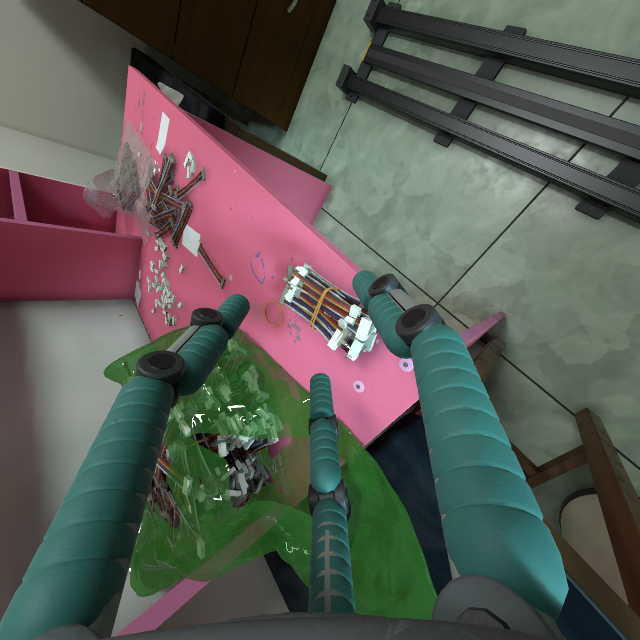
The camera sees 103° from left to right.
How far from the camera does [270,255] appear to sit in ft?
1.030

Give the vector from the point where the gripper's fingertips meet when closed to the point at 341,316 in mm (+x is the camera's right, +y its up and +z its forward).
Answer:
(27, 12, 54)

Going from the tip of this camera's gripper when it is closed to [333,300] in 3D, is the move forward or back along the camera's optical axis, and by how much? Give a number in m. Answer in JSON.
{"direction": "forward", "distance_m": 0.060}

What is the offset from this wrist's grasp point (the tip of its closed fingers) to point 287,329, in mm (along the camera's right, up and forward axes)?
(-31, -3, 139)

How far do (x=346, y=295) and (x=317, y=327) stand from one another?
41 millimetres

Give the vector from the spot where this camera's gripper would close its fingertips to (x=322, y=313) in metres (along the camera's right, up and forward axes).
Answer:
(0.010, 0.015, 0.071)

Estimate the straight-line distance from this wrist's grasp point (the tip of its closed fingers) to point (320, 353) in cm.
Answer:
11.1

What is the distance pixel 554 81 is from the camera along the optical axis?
2.184ft

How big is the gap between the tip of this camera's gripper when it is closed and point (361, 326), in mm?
59

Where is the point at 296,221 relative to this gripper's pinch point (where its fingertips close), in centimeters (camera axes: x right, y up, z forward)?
(-1.8, 11.7, 11.4)

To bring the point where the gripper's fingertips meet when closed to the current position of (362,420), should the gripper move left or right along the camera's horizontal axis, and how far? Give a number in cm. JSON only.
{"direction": "right", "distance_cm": 4.9}

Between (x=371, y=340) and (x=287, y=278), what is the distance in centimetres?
10.8

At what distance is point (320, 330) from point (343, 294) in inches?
1.61

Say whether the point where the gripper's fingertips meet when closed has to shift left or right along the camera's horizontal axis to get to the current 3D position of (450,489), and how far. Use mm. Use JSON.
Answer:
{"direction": "right", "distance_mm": 31}

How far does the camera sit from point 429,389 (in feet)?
0.206

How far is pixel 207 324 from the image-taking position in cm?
12.3

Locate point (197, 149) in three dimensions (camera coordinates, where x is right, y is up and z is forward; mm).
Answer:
(-196, 273, 408)

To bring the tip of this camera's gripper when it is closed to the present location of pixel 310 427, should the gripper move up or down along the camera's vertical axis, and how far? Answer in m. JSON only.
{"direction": "down", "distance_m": 0.058}

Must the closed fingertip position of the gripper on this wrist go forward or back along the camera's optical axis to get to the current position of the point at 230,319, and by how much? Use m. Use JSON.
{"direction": "back", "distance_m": 0.032}

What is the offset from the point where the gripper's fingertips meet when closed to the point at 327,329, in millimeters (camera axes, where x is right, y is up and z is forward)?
(15, 0, 67)
